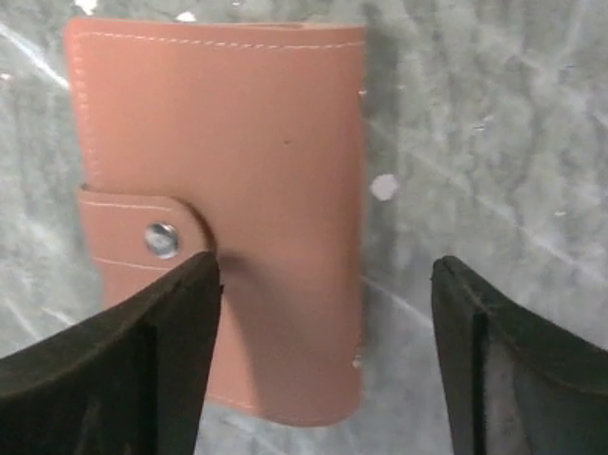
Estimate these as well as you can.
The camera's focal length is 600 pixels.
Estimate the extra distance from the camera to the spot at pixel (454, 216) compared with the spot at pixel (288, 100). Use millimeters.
around 26 millimeters
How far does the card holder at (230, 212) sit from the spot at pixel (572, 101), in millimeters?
around 86 millimeters
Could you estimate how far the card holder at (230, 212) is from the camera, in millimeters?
around 148 millimeters
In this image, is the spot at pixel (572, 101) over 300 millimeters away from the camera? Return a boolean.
false
